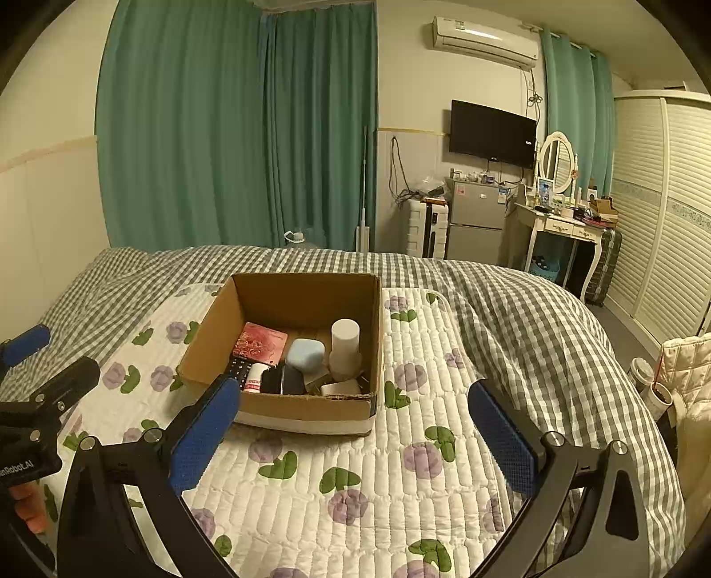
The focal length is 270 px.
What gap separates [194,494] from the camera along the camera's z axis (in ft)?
0.662

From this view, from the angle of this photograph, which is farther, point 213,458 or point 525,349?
point 525,349

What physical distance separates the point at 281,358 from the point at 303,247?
53.97 inches

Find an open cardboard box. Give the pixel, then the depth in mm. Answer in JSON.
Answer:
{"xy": [307, 407], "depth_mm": 247}

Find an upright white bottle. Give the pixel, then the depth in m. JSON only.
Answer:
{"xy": [344, 347], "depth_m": 0.314}

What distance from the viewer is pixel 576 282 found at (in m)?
1.839

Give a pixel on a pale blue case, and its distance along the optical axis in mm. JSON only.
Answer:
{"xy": [305, 354], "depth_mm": 348}

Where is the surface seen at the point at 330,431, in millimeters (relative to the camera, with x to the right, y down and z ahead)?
(-28, 149, 283)

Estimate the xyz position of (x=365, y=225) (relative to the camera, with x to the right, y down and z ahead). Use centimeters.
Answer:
(8.1, -61.5, 225.2)

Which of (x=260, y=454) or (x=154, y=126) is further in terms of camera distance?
(x=154, y=126)

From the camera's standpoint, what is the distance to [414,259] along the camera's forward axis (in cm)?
62.7

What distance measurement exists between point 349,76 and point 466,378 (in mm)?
2320

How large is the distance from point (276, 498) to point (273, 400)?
0.114 meters

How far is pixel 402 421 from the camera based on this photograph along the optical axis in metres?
0.306

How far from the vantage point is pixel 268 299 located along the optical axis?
40.6 cm

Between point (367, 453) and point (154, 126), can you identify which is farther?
point (154, 126)

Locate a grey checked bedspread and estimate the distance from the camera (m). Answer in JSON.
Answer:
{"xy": [533, 303], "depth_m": 0.364}

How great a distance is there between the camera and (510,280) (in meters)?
0.498

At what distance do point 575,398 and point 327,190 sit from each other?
2217 millimetres

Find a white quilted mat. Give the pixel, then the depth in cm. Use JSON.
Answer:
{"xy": [355, 479], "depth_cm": 25.3}

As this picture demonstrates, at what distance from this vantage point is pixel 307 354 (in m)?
0.348

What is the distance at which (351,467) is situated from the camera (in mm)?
267
